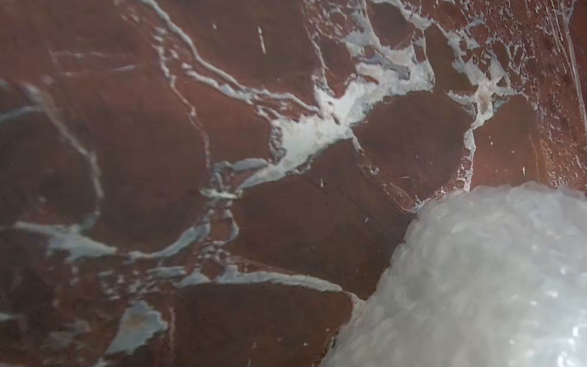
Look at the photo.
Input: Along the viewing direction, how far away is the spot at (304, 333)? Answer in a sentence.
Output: The camera sees the spot at (304, 333) at a depth of 13.4 cm.
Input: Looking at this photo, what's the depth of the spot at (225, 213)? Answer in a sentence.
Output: In camera coordinates, the spot at (225, 213) has a depth of 13.2 cm.
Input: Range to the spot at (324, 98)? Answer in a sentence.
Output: The depth of the spot at (324, 98) is 15.8 cm.
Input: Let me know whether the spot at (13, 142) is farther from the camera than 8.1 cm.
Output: Yes.
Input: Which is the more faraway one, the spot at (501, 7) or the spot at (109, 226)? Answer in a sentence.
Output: Comparing the spot at (109, 226) and the spot at (501, 7), the more distant object is the spot at (501, 7).
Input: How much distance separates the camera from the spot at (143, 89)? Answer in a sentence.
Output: The spot at (143, 89) is at a depth of 13.0 cm.
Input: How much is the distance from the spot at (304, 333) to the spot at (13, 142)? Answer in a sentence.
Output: The spot at (304, 333) and the spot at (13, 142) are 8.9 cm apart.
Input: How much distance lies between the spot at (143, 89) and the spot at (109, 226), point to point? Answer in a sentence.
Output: The spot at (109, 226) lies at a distance from the spot at (143, 89) of about 3.8 cm.
